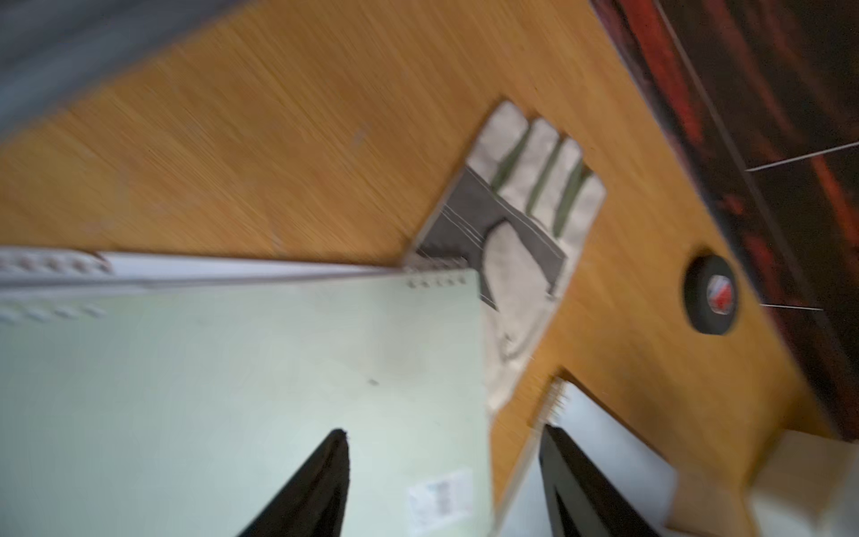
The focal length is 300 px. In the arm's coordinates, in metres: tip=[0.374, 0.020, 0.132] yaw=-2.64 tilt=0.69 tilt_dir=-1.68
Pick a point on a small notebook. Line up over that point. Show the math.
Small notebook: at (174, 396)
Where the gripper would land: (362, 365)
Gap right in the picture ≈ -0.100 m
Gap up in the picture ≈ -0.007 m
Picture right, in the arm's axes = (cos(yaw), sin(yaw)) = (cos(-2.64), sin(-2.64)) = (-0.877, -0.481)
Picture up, in the arm's axes = (-sin(yaw), cos(yaw)) = (0.481, -0.877)
Move = gap right · picture right + gap up · picture up = -0.100 · (-0.877, -0.481) + (-0.007) · (0.481, -0.877) = (0.084, 0.054) m
Goal = tip + move = (0.374, 0.020) + (0.084, 0.054) = (0.458, 0.074) m
Distance to move = √(0.084² + 0.054²) = 0.100 m
Lined up before moving (within 0.02 m)? 0.100 ≥ 0.02, so no
